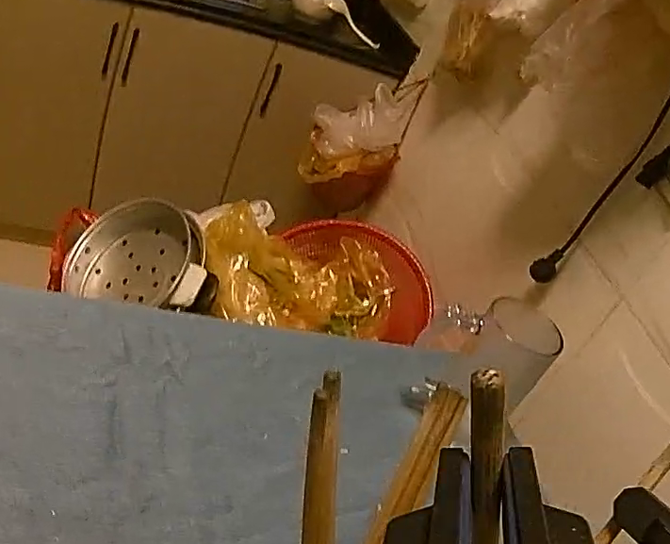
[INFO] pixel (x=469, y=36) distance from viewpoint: 1010 mm
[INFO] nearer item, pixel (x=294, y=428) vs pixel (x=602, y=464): pixel (x=294, y=428)
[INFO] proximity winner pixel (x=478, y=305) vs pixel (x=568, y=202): pixel (x=568, y=202)
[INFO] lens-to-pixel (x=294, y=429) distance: 506 mm
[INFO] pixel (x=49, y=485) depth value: 376 mm
